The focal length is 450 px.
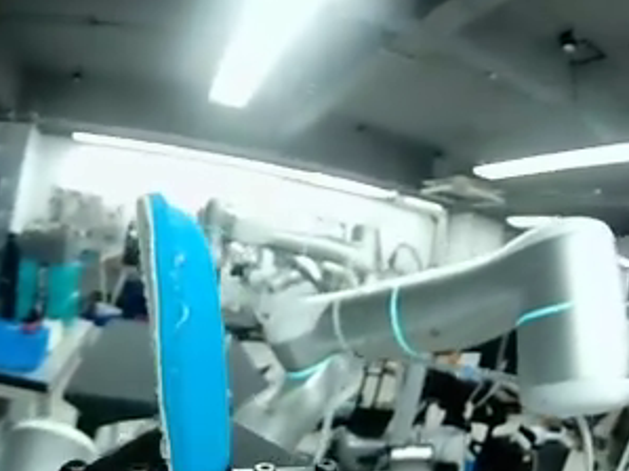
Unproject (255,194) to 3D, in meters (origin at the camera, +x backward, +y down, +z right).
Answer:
(-4.983, -0.462, -0.655)

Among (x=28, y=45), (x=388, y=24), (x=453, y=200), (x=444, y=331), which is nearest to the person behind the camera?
(x=444, y=331)

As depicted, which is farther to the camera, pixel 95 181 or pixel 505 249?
pixel 95 181

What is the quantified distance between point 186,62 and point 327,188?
2254 millimetres

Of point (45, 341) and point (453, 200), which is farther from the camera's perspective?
point (453, 200)

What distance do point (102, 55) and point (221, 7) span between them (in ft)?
5.264

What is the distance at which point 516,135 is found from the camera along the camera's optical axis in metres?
3.887

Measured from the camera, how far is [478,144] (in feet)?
14.133

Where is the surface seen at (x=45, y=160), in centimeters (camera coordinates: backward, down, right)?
(-435.2, -91.4, -300.4)

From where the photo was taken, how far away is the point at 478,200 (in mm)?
5077

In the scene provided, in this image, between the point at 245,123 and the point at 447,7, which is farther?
the point at 245,123

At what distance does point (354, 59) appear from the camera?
9.394 ft

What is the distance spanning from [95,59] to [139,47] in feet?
2.183

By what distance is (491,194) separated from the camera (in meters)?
4.805

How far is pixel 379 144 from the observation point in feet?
16.507

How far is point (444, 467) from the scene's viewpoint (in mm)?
1952

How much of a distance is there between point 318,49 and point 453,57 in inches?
37.91

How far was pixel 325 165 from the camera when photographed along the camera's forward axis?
15.868 feet

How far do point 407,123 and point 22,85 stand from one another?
165.46 inches

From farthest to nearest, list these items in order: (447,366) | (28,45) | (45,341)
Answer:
1. (28,45)
2. (447,366)
3. (45,341)

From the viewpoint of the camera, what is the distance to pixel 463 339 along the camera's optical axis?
45.4 centimetres

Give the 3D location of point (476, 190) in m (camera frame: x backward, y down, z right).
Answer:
(-4.736, -0.510, 1.829)

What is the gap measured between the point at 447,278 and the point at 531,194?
215.02 inches
